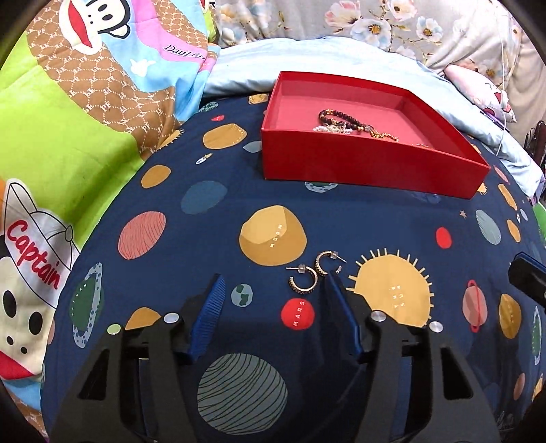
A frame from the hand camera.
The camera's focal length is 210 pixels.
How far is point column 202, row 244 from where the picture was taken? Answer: 14.0 cm
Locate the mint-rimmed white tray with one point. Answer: Not in view
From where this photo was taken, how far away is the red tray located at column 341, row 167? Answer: 15.9 cm
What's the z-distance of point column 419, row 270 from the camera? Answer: 12.2 cm
